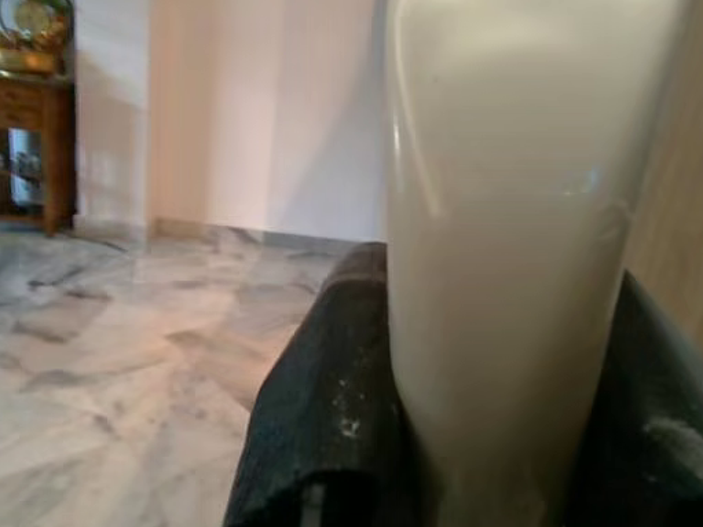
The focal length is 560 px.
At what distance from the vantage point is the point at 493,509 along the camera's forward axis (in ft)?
0.204

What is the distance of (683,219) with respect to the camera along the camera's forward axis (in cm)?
82.8

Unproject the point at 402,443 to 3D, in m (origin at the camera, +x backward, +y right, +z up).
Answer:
(-0.058, 0.005, -0.019)

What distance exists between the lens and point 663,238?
2.751 ft

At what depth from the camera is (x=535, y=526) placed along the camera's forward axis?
64mm

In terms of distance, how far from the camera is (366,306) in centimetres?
6.5

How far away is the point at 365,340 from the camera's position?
2.40 inches

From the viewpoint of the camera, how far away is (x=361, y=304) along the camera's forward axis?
65 mm

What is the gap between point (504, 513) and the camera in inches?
2.46

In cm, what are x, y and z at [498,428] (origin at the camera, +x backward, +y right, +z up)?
(-5.7, 1.5, -1.7)

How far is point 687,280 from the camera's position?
854 mm

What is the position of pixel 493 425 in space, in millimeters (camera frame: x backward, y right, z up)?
(-57, 15, -17)
